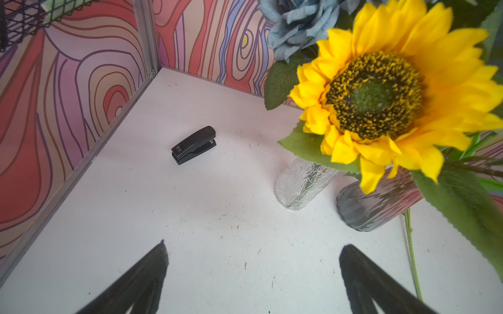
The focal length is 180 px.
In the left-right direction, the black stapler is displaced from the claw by 11.5 cm left.
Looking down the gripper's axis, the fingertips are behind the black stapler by 29.4 cm.
